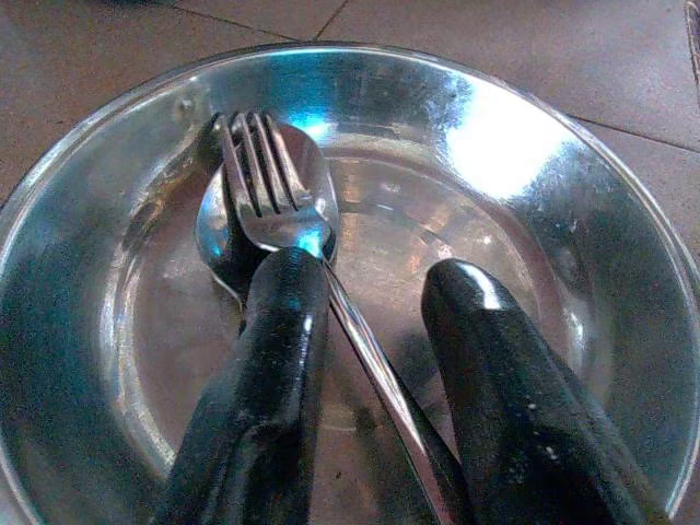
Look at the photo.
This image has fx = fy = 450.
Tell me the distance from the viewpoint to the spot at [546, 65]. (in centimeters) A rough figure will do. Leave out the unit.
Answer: 21
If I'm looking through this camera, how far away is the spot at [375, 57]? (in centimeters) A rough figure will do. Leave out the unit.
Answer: 15
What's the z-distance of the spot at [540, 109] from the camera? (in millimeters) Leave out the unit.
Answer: 147
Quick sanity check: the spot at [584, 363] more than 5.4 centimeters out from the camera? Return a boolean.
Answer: true
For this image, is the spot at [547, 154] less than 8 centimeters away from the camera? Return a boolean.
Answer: false
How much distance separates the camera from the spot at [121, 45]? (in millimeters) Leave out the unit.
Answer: 193
